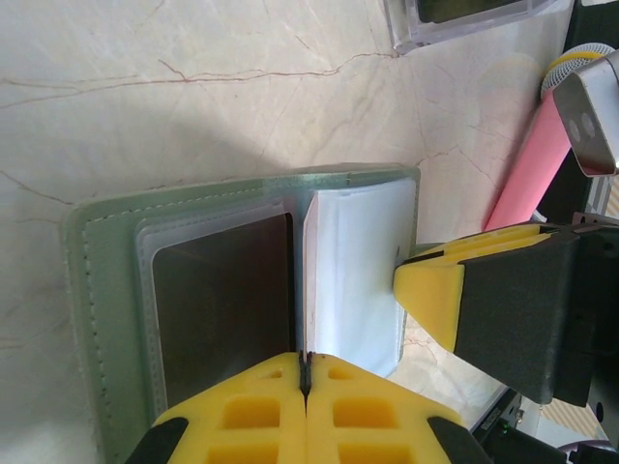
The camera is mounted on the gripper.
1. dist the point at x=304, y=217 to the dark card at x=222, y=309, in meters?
0.041 meters
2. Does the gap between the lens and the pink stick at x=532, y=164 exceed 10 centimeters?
Yes
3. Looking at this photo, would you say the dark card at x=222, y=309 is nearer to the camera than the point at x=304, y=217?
Yes
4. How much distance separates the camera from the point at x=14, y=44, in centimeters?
7.1 centimeters
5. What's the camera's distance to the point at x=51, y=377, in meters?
0.086 meters
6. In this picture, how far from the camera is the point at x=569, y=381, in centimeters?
13.1 centimeters
